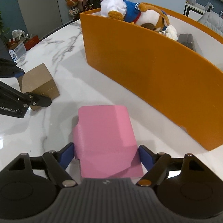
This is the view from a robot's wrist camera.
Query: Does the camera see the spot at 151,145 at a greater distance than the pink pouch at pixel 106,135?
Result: Yes
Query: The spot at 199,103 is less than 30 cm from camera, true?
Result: Yes
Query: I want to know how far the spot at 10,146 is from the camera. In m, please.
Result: About 0.15 m
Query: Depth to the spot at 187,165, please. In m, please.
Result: About 0.07 m
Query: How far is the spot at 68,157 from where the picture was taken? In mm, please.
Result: About 108 mm
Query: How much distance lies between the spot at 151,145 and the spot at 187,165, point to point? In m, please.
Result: About 0.09 m
